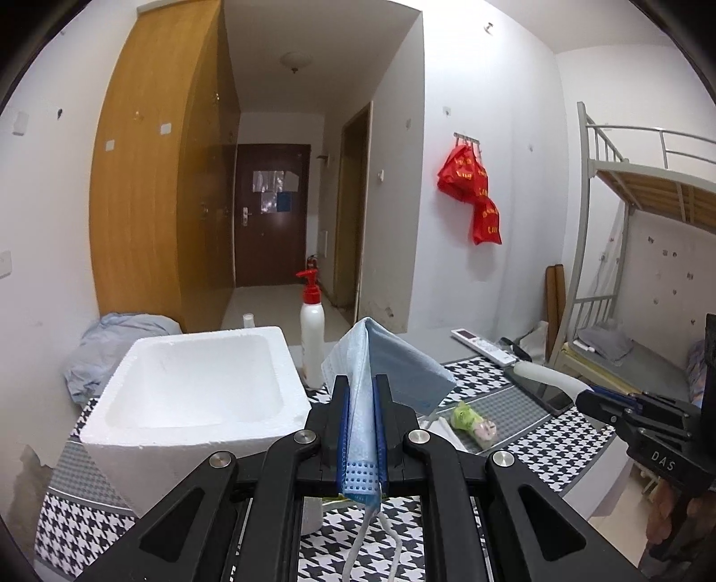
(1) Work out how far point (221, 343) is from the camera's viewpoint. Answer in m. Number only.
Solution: 0.27
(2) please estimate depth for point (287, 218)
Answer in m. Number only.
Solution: 3.63
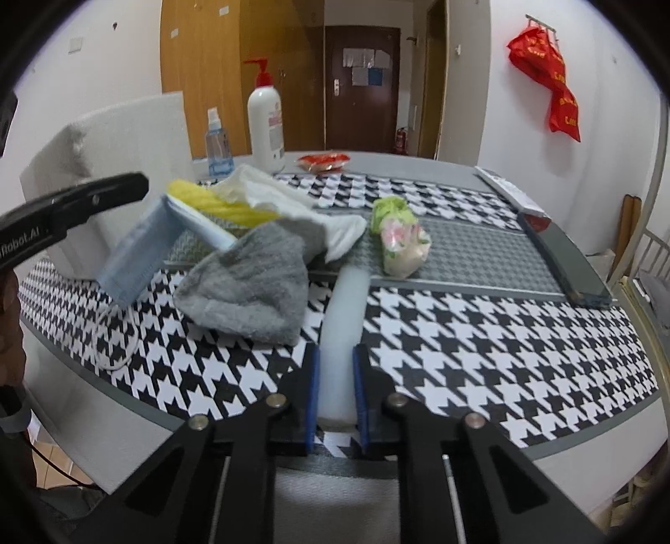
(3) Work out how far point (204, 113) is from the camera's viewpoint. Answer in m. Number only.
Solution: 1.12
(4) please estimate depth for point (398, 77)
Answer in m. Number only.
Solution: 2.62
